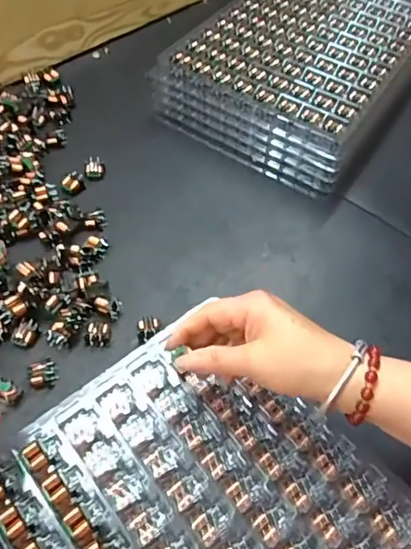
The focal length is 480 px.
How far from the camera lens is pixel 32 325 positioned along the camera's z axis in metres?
0.423

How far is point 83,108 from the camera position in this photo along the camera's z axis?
0.595m

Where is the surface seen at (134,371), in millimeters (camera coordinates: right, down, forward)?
(-58, 79, 394)

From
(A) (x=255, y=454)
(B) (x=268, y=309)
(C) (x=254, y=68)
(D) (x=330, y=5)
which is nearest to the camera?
(B) (x=268, y=309)

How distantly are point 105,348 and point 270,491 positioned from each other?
0.595 feet

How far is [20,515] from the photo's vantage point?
1.062 feet

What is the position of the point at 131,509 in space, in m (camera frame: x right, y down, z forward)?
(-0.052, 0.165, 0.339)

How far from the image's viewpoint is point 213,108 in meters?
0.560

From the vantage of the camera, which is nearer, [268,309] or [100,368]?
[268,309]

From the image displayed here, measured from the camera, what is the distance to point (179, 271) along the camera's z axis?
1.558 ft

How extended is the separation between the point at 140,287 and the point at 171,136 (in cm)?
21.4

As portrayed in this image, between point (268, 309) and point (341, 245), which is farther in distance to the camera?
point (341, 245)

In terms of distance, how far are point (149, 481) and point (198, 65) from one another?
17.53 inches

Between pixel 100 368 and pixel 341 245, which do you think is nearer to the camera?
pixel 100 368

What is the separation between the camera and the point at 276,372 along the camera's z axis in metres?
0.307

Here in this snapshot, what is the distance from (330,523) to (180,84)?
18.66 inches

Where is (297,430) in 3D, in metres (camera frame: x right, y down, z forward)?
(0.072, 0.122, 0.375)

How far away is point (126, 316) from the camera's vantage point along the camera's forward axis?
1.462 feet

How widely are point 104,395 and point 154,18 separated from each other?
605 millimetres

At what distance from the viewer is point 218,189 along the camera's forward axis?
0.540 metres

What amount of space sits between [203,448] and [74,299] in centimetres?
17.8

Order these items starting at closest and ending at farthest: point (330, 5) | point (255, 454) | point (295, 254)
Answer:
1. point (255, 454)
2. point (295, 254)
3. point (330, 5)

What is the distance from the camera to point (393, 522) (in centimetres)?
33.8
